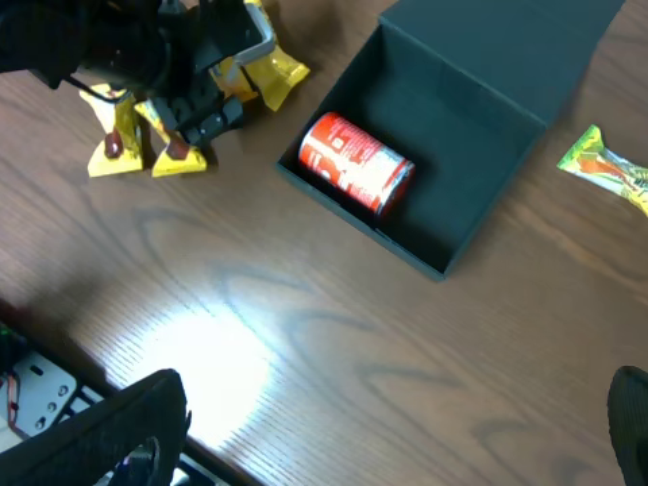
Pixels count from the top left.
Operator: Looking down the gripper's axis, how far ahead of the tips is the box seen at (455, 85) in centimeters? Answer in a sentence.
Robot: In the gripper's forward direction, the gap from the tips to the box measures 40.6 cm.
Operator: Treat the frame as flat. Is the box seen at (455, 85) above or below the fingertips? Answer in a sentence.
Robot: The box seen at (455, 85) appears above the fingertips in the frame.
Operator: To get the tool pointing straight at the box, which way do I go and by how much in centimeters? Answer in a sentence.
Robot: You point straight at the box after moving 6.5 cm to the right and 2.9 cm up.
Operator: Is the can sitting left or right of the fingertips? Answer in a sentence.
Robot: With the gripper as reference, the can sits to the left.
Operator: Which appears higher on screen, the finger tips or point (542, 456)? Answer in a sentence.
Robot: In the camera image, the finger tips appear higher than point (542, 456).
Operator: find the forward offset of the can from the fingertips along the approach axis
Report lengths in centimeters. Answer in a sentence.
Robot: Looking down the gripper's axis, the fingertips are behind the can by 35.1 cm.
